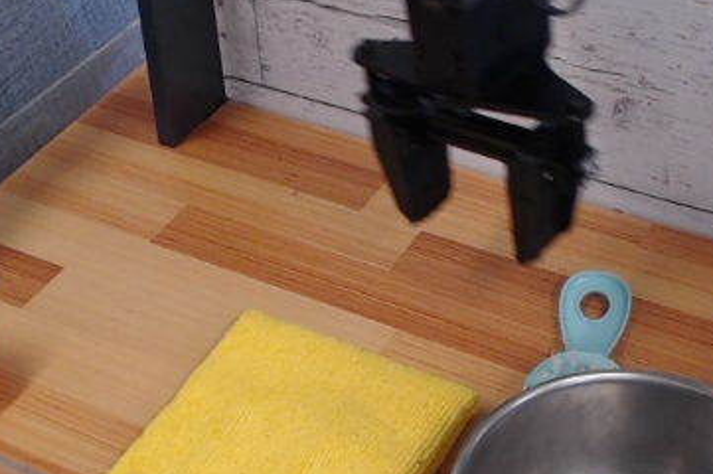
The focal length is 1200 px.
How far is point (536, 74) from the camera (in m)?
0.413
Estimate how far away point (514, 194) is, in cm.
42.1
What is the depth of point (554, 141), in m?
0.405
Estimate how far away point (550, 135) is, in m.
0.405
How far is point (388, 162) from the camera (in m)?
0.458
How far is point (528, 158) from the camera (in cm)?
40.6
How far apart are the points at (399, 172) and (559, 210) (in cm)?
6.3
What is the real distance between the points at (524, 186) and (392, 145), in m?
0.061
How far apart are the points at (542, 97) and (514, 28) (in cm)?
2.7
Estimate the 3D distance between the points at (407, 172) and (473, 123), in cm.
4.0
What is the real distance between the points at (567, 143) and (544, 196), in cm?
2.0
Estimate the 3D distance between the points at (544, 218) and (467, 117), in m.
0.047
